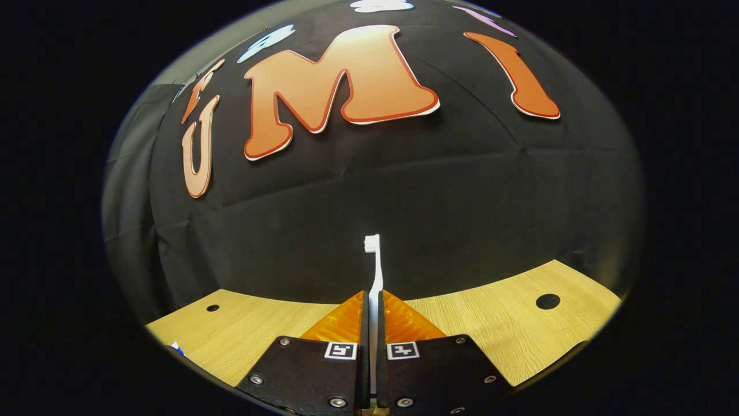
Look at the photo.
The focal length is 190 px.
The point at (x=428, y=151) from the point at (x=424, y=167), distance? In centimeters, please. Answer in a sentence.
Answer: The distance from the point at (x=428, y=151) to the point at (x=424, y=167) is 2.8 cm.
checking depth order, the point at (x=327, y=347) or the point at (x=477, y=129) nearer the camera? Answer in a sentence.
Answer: In the depth comparison of the point at (x=327, y=347) and the point at (x=477, y=129), the closer one is the point at (x=327, y=347).
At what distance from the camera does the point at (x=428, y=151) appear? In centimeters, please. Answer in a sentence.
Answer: The point at (x=428, y=151) is at a depth of 24.7 cm.
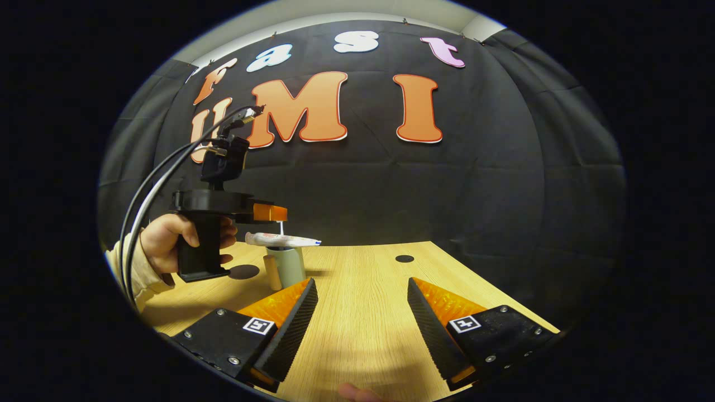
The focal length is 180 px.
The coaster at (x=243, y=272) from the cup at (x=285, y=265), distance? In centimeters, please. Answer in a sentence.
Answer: The distance from the coaster at (x=243, y=272) to the cup at (x=285, y=265) is 17.2 cm.
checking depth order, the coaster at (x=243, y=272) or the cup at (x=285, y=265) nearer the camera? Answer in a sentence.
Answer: In the depth comparison of the coaster at (x=243, y=272) and the cup at (x=285, y=265), the closer one is the cup.
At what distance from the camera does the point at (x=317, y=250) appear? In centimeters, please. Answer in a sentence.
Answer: The point at (x=317, y=250) is at a depth of 55.8 cm.
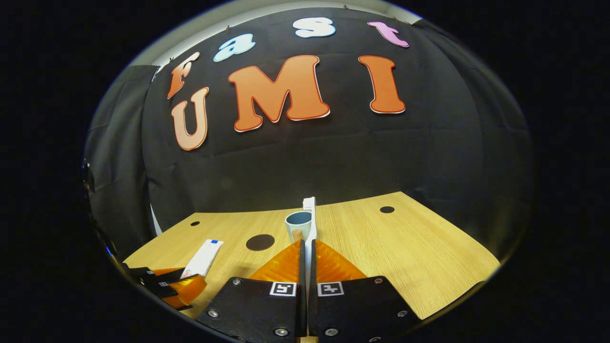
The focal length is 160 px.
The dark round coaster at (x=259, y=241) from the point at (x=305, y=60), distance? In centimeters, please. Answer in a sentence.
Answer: The distance from the dark round coaster at (x=259, y=241) to the point at (x=305, y=60) is 71.3 cm.
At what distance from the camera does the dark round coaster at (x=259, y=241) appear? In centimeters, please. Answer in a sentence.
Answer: The dark round coaster at (x=259, y=241) is at a depth of 41.1 cm.
